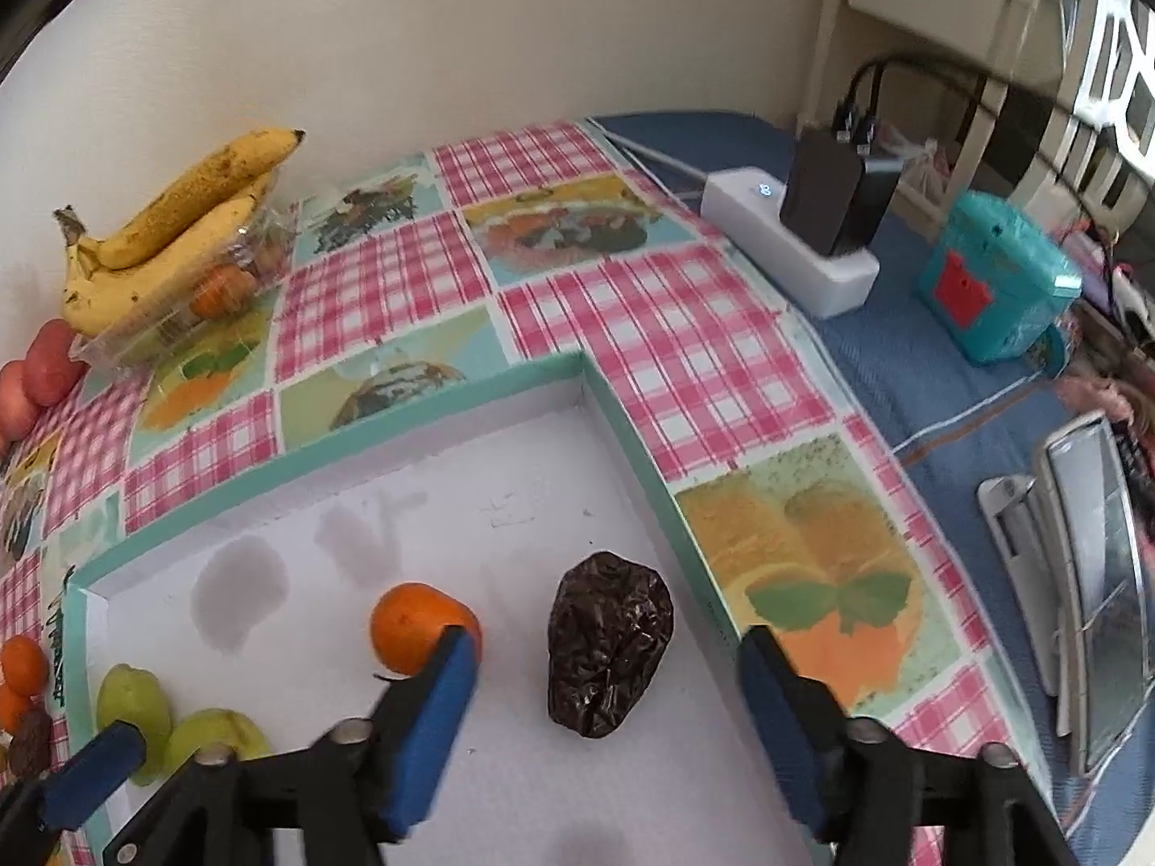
the dark date near (610, 655) width, estimated - 3.6 cm.
front-most of the white power strip near (792, 252), the dark date near (610, 655) - The dark date.
3D distance between the dark date near (610, 655) and the teal box near (997, 284) - 27.5 cm.
